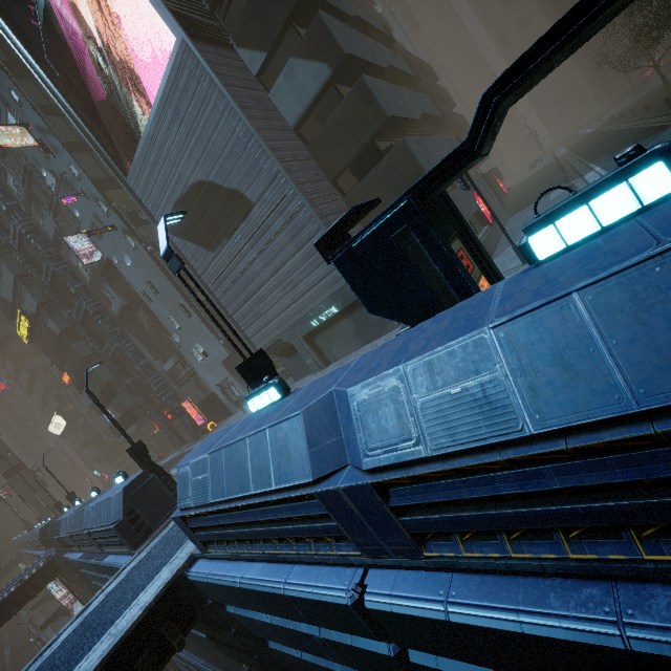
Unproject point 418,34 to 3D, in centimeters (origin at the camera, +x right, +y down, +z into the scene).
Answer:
(1744, -6306, 7019)

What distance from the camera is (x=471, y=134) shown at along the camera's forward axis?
400 centimetres

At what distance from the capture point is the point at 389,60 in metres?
18.4

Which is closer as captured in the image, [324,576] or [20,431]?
[324,576]

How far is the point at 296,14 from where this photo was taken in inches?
567

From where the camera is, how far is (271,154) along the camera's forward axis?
14.0m

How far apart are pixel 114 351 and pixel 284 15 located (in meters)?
27.6

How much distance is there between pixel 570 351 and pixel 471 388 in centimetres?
81

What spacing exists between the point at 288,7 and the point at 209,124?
5.74 m

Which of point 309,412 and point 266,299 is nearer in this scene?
point 309,412

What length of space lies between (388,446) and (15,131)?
1426 inches

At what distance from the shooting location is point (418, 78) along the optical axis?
22.2 metres

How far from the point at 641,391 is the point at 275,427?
168 inches

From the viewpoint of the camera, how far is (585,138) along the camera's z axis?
37.9m

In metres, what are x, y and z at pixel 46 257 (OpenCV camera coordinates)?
(-22.98, -6.21, 26.69)

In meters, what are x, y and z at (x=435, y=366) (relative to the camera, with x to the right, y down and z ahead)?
(0.97, 0.30, 3.24)

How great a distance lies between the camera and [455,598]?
11.2 ft

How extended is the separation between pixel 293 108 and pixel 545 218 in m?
16.4

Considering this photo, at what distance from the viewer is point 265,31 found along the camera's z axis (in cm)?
1491

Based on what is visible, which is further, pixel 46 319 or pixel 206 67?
pixel 46 319

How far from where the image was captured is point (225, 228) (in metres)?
17.2

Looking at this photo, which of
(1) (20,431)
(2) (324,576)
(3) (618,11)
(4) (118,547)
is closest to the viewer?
(3) (618,11)

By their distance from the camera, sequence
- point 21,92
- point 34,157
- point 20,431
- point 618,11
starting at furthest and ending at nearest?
point 20,431 > point 34,157 > point 21,92 > point 618,11
